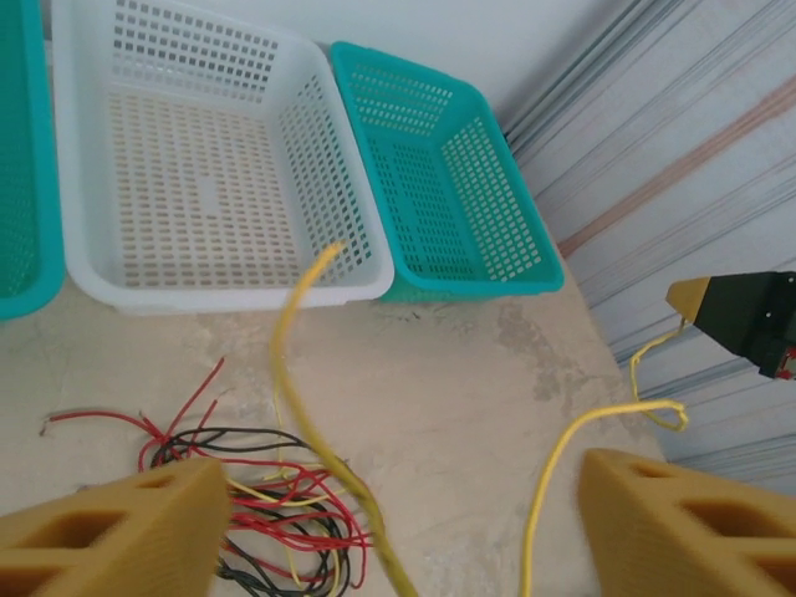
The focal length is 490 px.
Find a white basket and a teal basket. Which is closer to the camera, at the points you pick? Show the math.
White basket: pixel (212, 168), depth ≈ 53.0 cm
Teal basket: pixel (468, 239), depth ≈ 70.9 cm
Compare the depths: 53.0 < 70.9
Answer: white basket
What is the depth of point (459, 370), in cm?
59.1
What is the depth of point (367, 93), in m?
0.666
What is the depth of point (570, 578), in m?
0.534
